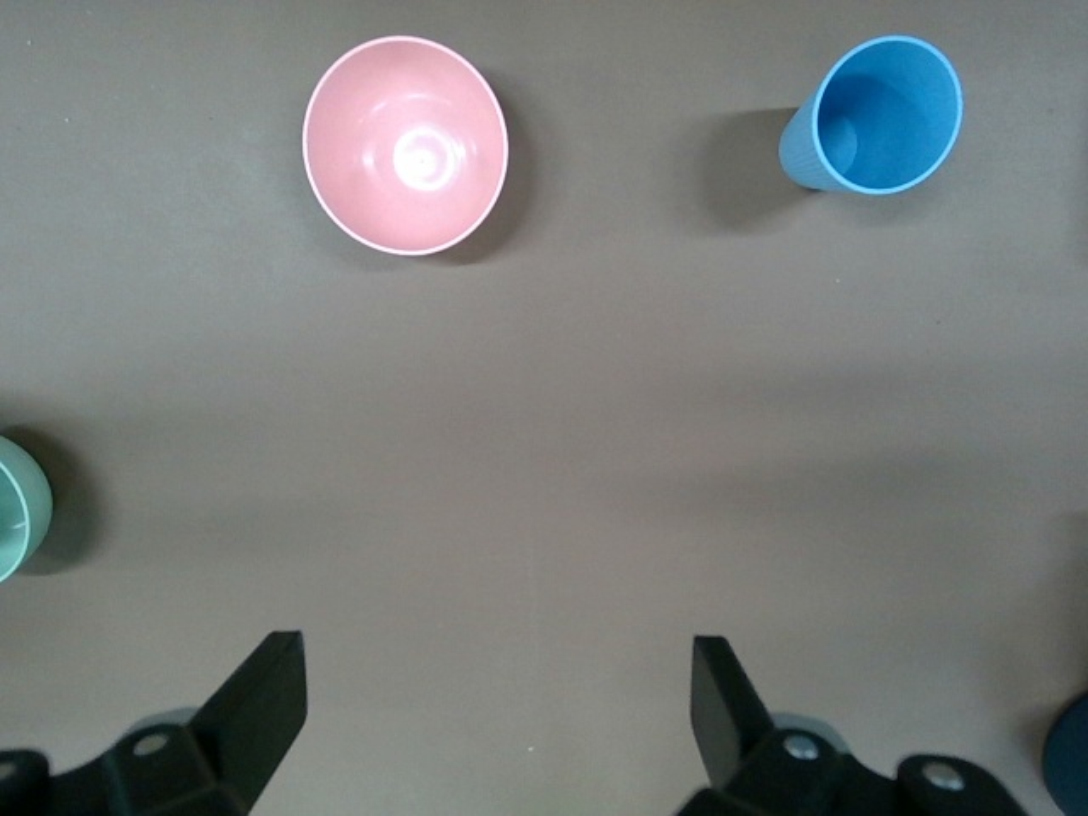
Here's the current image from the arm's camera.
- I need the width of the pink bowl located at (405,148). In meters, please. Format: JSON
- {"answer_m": 0.134}
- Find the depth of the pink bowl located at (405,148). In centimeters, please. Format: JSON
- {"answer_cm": 46.8}
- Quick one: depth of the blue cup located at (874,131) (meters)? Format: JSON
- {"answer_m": 0.442}
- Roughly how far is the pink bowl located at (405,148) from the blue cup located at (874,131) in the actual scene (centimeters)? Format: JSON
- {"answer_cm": 32.4}
